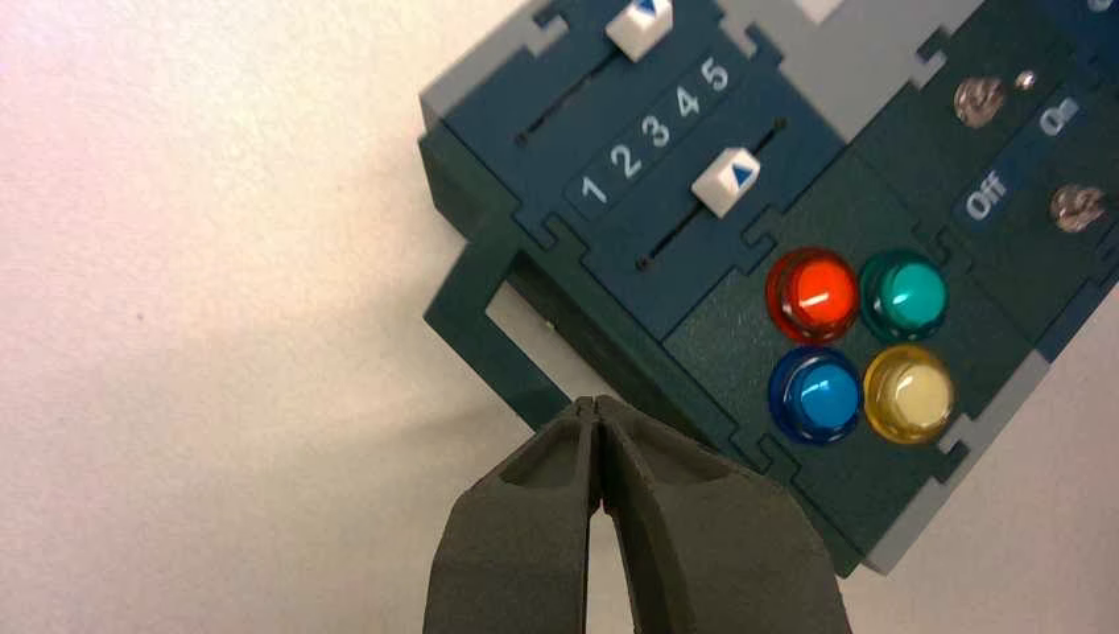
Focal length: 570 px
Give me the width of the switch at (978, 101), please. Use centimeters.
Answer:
My estimate is 1.9 cm.
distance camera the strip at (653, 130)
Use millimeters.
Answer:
Depth: 191 mm.
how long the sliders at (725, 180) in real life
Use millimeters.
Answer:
close to 21 mm
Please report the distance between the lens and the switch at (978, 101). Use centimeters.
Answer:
The switch at (978, 101) sits about 20.7 cm away.
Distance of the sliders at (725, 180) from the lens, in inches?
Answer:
Looks like 7.0 in.
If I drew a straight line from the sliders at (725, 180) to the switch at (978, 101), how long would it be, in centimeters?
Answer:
~11.2 cm
